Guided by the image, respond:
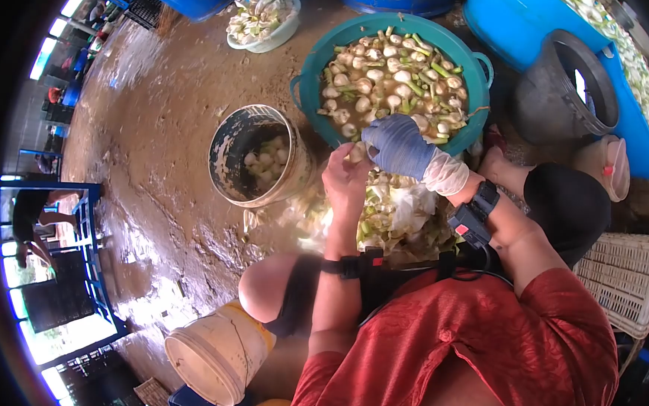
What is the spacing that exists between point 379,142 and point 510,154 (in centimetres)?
61.0

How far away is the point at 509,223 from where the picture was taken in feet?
0.788

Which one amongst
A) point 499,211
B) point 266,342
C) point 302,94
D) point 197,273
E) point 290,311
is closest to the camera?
point 499,211

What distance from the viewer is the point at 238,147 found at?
2.125 ft

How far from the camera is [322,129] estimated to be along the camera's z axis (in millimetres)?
564

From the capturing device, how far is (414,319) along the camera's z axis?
0.760 feet

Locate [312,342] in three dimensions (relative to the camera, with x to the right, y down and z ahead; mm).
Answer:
(-23, 216, 306)

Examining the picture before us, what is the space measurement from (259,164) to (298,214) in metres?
0.203

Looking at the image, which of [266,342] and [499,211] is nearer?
[499,211]

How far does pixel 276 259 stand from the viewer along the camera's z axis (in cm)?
37.8

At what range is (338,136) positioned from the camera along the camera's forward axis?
581 mm

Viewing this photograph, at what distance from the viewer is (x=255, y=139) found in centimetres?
67.8

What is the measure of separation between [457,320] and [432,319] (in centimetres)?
3.1

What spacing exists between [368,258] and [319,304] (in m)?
0.109

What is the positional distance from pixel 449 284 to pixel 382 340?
0.375ft

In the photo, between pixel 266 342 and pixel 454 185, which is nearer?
pixel 454 185

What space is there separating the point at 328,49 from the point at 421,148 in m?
0.511

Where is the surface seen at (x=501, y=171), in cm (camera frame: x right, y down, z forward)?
(47.3, -8.8, 47.4)

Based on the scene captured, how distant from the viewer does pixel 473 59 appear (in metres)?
0.457

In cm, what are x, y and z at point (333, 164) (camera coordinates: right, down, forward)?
(1.3, -5.7, 33.5)

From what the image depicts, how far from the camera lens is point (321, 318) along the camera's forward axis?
325 millimetres

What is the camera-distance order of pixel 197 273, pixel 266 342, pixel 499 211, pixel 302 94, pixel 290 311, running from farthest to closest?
1. pixel 197 273
2. pixel 266 342
3. pixel 302 94
4. pixel 290 311
5. pixel 499 211

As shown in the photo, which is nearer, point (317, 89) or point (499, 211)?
point (499, 211)
